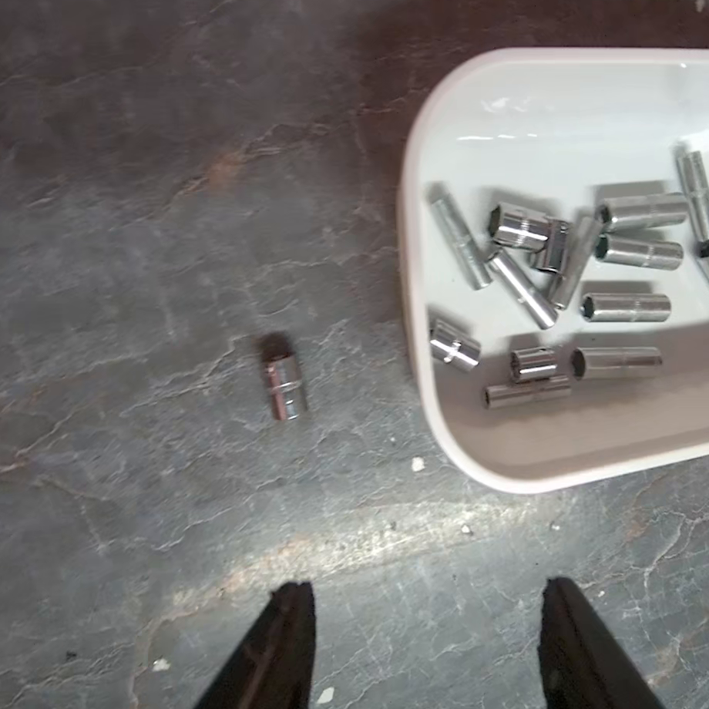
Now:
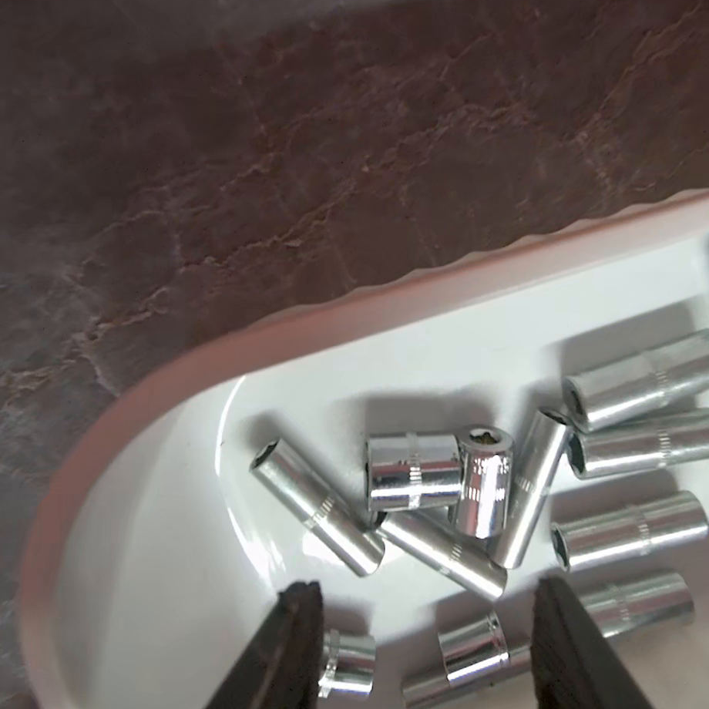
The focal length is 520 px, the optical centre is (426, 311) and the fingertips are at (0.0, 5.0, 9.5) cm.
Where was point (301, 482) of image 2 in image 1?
[455, 220]
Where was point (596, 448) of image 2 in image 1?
[614, 243]
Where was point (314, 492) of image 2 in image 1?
[461, 229]
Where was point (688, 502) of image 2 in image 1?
[661, 297]
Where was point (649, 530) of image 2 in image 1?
[640, 305]
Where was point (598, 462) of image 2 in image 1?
[615, 250]
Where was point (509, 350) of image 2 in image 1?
[569, 181]
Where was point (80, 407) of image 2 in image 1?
[342, 152]
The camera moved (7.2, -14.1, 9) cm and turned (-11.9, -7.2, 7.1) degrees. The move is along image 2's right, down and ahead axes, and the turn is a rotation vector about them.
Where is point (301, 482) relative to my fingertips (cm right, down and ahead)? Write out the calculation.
Match in image 1: (455, 220)
Lens distortion: small
With the camera's turn undone = (455, 220) rotated by (11.9, 7.2, -7.1) degrees = (506, 93)
Shift in y = 93 - 482 = -389 px
Pixels from centre = 93 - 311 = -218 px
Depth = (focal length · move down - pixels from centre · move ahead) / shift = (520 · (-14.1) - (-218) · 9) / (-389) = (-7332 - (-1962)) / (-389) = -5370 / (-389) = 13.8 cm
Right of the camera ≈ -3.3 cm
Down from the camera ≈ 4.3 cm
Offset = (right, down, depth) - fingertips = (-3.3, 4.3, 13.8) - (0.0, 5.0, 9.5) = (-3.3, -0.7, 4.3) cm
Between the fingers? no
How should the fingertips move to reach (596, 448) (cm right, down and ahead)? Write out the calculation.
Match in image 1: (614, 243)
Lens distortion: small
With the camera's turn undone = (614, 243) rotated by (11.9, 7.2, -7.1) degrees = (687, 91)
Shift in y = 91 - 448 = -357 px
Pixels from centre = 91 - 311 = -220 px
Depth = (focal length · move down - pixels from centre · move ahead) / shift = (520 · (-14.1) - (-220) · 9) / (-357) = (-7332 - (-1980)) / (-357) = -5352 / (-357) = 15.0 cm
Right of the camera ≈ 4.9 cm
Down from the camera ≈ 3.7 cm
Offset = (right, down, depth) - fingertips = (4.9, 3.7, 15.0) - (0.0, 5.0, 9.5) = (4.9, -1.3, 5.5) cm
Between the fingers? no
